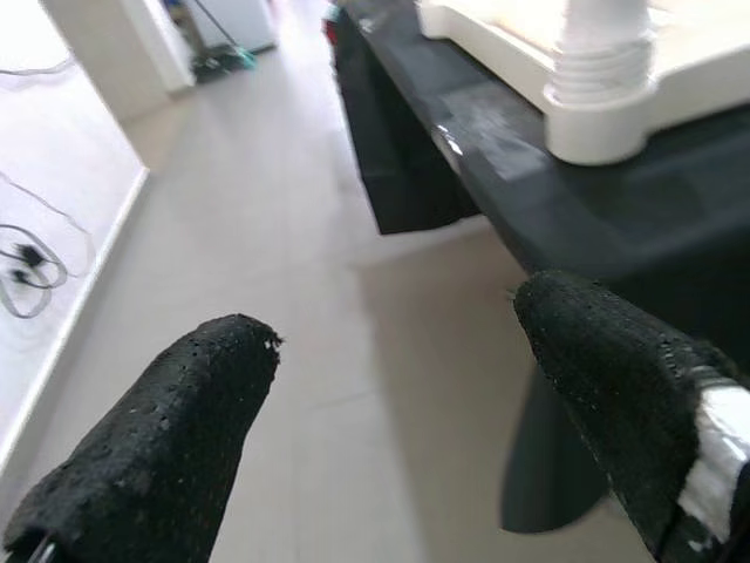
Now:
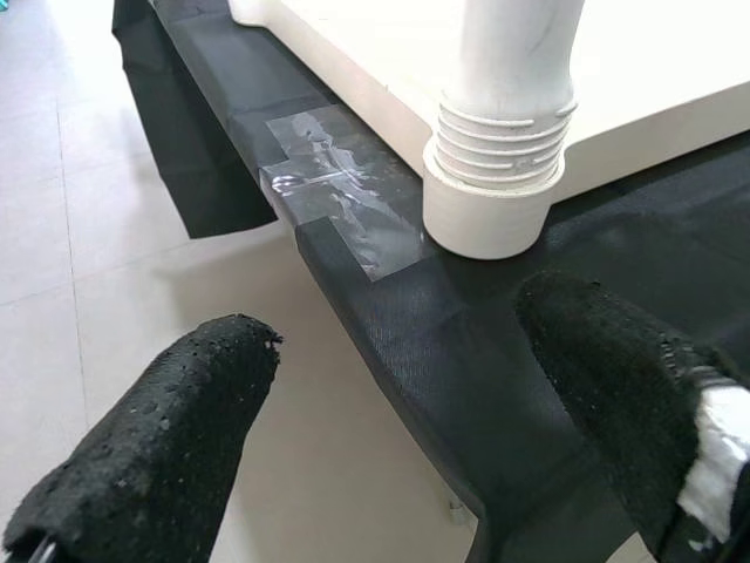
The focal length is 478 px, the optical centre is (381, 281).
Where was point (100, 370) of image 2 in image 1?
[301, 338]
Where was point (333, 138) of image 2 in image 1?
[488, 103]
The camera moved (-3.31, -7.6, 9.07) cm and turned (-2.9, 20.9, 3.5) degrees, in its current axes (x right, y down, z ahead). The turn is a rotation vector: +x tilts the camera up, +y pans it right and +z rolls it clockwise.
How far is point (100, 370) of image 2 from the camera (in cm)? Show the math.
Match in image 1: (301, 338)
Lens distortion: small
Corrected for the turn = (301, 338) rotated by (2.9, -20.9, -3.5) degrees = (105, 331)
Shift in y = 331 - 370 = -39 px
Pixels from centre = 331 - 281 = 50 px
Depth = (focal length × move down - pixels from centre × move ahead) / shift = (478 × (-7.6) - 50 × 9.07) / (-39) = (-3632.8 - 453.5) / (-39) = -4086.3 / (-39) = 104.8 cm
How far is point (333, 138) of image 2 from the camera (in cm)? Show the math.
Match in image 1: (488, 103)
Lens distortion: small
Corrected for the turn = (488, 103) rotated by (2.9, -20.9, -3.5) degrees = (300, 76)
Shift in y = 76 - 138 = -62 px
Pixels from centre = 76 - 281 = -205 px
Depth = (focal length × move down - pixels from centre × move ahead) / shift = (478 × (-7.6) - (-205) × 9.07) / (-62) = (-3632.8 - (-1859.35)) / (-62) = -1773.45 / (-62) = 28.6 cm
